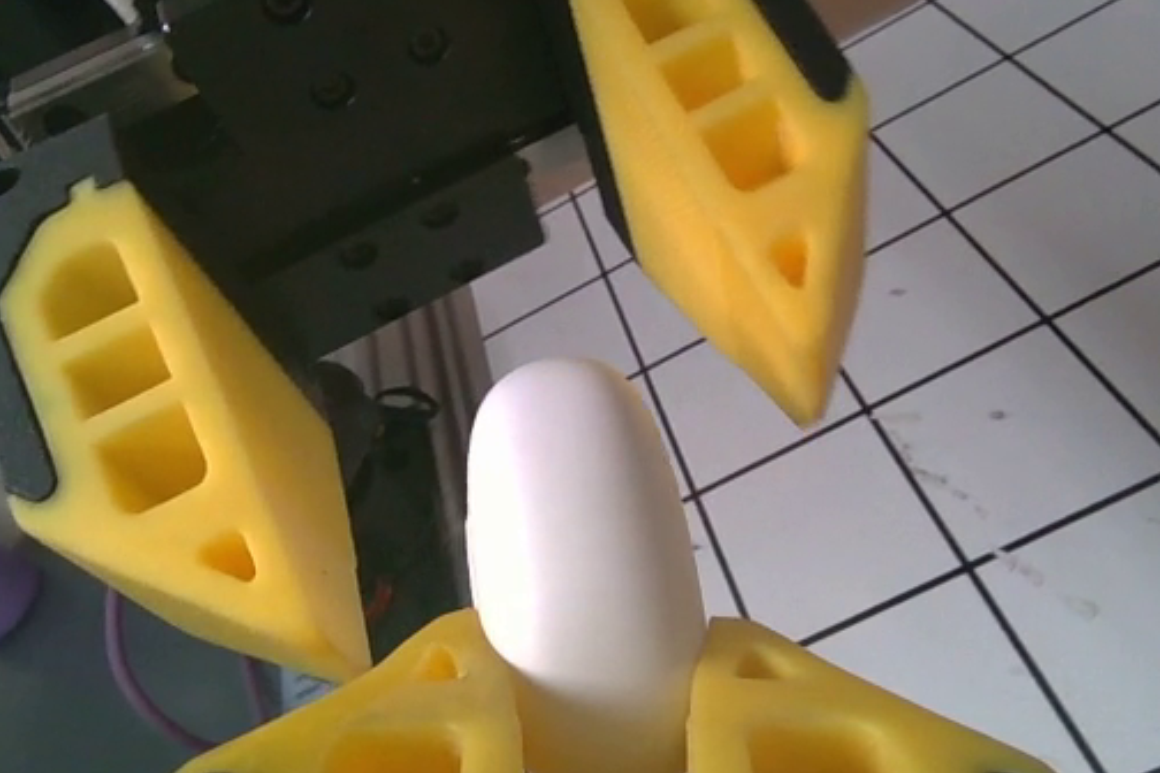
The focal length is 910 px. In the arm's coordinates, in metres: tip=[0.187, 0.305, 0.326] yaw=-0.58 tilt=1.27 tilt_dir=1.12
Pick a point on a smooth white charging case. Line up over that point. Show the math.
Smooth white charging case: pixel (576, 578)
Spot straight below the gripper: (606, 680)
Offset right in the image ≈ 0.006 m, after correcting for the viewing angle (in raw pixels, the point is left of the landing spot)
Offset up in the image ≈ 0.000 m
Image right, in the arm's axes = (cos(yaw), sin(yaw)) = (cos(-0.58), sin(-0.58)) = (0.836, -0.548)
Image up, in the arm's axes = (-sin(yaw), cos(yaw)) = (0.548, 0.836)
Move = offset right × image right + offset up × image up = 0.006 × (0.836, -0.548) + 0.000 × (0.548, 0.836) = (0.005, -0.003) m
Target = tip + move = (0.187, 0.305) + (0.005, -0.003) = (0.192, 0.302) m
Distance to move = √(0.005² + (-0.003)²) = 0.006 m
Lined up before moving (within 0.02 m)? 0.006 < 0.02, so yes
